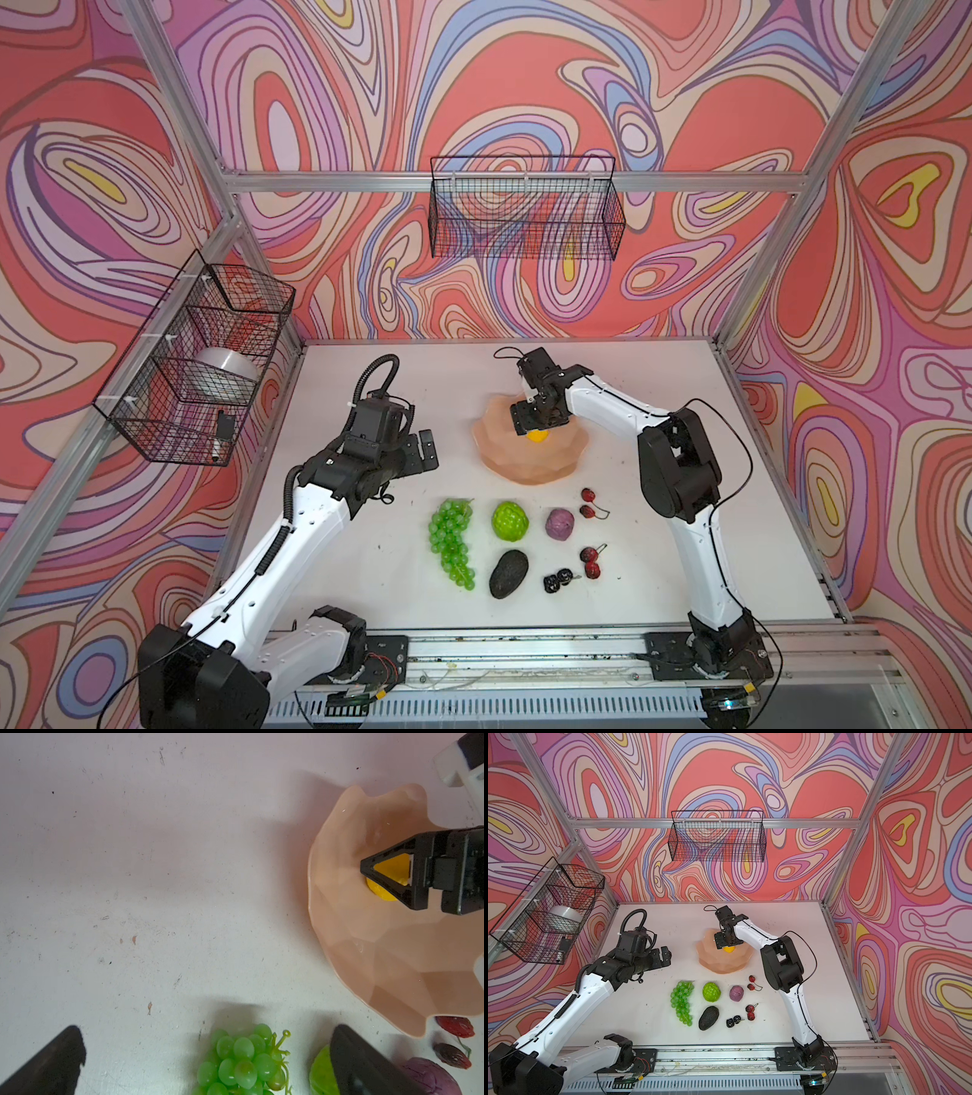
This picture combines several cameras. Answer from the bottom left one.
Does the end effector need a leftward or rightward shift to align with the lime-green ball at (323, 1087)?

right

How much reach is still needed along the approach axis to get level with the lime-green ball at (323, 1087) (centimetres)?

7.9 centimetres along the approach axis.

